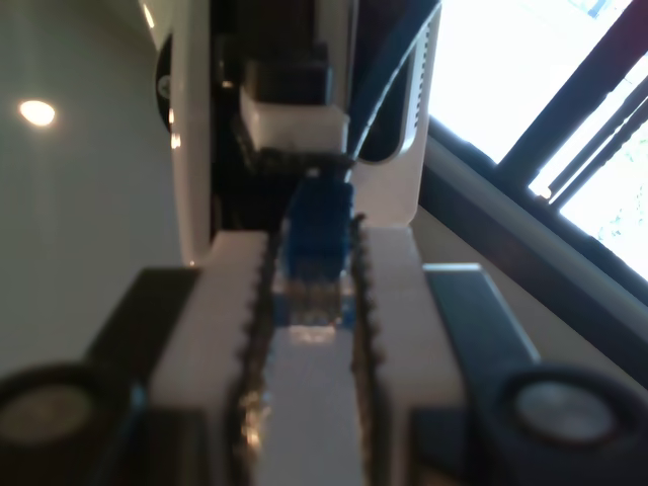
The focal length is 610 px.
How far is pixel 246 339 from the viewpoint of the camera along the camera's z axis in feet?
0.29

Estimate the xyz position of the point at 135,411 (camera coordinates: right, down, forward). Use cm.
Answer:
(-2.1, 1.8, 6.9)

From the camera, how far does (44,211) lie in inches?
71.49

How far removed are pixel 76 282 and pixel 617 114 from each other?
1911mm

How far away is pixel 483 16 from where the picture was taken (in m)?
2.37

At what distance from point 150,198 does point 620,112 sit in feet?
5.50

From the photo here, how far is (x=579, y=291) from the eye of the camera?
6.017 feet

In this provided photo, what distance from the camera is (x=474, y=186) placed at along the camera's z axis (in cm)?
193.7

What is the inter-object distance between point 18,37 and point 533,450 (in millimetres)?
2421

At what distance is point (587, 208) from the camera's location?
2.26m

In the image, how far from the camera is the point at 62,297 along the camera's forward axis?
1710 millimetres

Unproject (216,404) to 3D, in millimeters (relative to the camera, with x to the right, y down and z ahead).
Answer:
(-13, 19, 75)

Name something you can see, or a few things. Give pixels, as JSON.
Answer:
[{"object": "cable", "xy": [315, 237]}, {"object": "clear plug", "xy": [311, 309]}]

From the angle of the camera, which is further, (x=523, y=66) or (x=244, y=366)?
(x=523, y=66)

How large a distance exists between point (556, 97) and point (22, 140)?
70.77 inches

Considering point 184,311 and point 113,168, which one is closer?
point 184,311

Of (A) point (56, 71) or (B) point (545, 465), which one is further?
(A) point (56, 71)

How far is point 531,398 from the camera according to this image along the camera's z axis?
0.232ft
